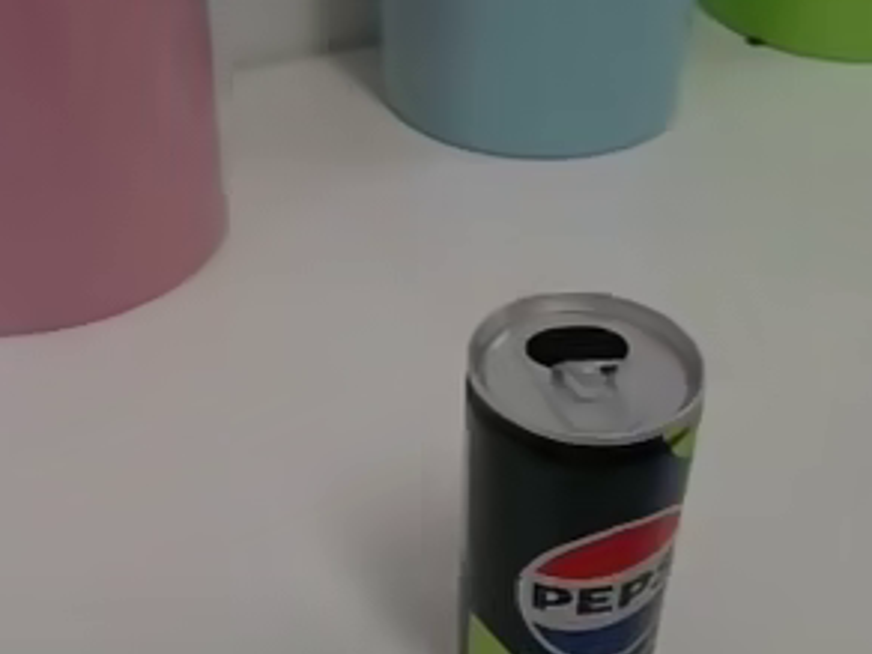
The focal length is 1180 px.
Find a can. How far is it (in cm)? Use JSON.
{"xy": [577, 440], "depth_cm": 23.7}
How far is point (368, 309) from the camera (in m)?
0.449
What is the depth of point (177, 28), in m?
0.402
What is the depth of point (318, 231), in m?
0.491
